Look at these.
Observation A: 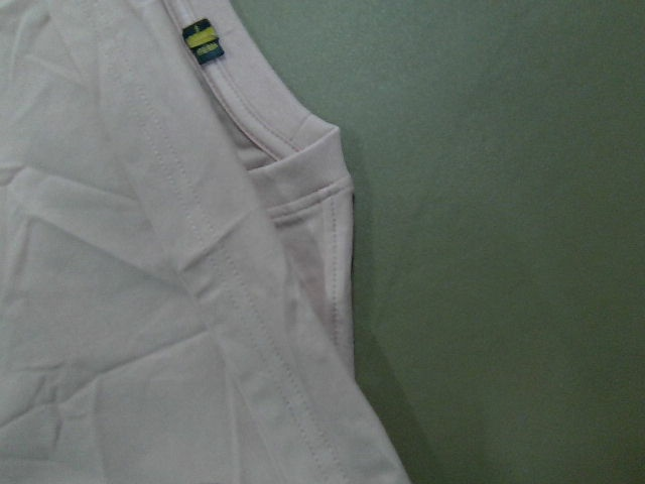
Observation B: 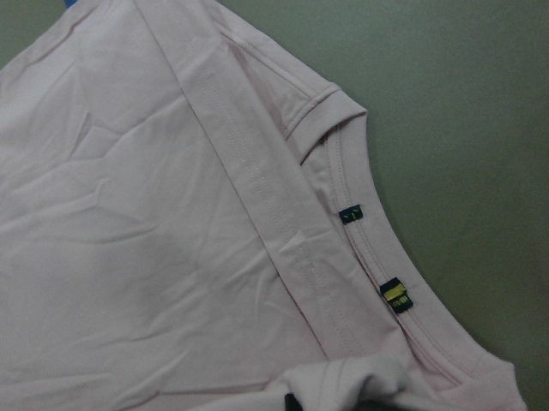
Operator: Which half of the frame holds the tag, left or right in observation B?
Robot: right
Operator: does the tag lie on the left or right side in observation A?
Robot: left
